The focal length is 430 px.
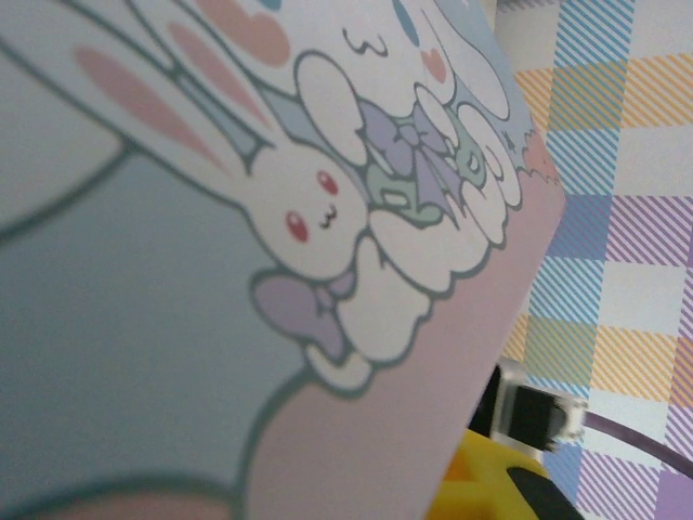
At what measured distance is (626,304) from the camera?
56.3 cm

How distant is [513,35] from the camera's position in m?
0.62

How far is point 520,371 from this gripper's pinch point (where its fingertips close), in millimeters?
122

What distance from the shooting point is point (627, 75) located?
55.6 cm

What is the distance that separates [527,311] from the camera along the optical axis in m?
0.62

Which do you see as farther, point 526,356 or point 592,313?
point 526,356

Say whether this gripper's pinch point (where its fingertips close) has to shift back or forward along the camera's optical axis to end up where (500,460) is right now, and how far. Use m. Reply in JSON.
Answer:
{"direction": "back", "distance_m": 0.029}

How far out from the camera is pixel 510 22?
623 mm

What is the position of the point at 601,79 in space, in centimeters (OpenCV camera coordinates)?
(35.4, -24.7, 57.1)

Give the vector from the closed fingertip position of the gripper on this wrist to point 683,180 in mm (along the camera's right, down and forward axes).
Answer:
(433, -137, 438)

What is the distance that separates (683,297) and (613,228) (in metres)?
0.12

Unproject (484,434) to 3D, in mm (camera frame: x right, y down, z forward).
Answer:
(62, 75, 182)

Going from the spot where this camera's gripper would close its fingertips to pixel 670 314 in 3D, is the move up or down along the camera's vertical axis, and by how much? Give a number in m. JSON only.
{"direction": "down", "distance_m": 0.033}

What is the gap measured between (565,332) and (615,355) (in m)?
0.07

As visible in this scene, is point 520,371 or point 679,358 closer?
point 520,371

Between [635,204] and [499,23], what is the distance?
328mm

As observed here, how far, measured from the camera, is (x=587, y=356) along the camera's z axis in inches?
23.10

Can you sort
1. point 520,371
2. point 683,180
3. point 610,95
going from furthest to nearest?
point 610,95, point 683,180, point 520,371

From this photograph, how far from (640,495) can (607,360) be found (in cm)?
17.9

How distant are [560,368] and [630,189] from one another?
26.3cm

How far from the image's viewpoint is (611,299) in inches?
22.50

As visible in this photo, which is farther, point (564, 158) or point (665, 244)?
point (564, 158)

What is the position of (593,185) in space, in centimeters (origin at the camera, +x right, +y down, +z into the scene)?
(34.8, -10.4, 57.8)

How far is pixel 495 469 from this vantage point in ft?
0.20

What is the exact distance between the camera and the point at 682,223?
53.2 centimetres

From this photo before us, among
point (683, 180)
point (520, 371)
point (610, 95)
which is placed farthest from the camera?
point (610, 95)

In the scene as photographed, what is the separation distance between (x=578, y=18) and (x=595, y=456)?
60.6 cm
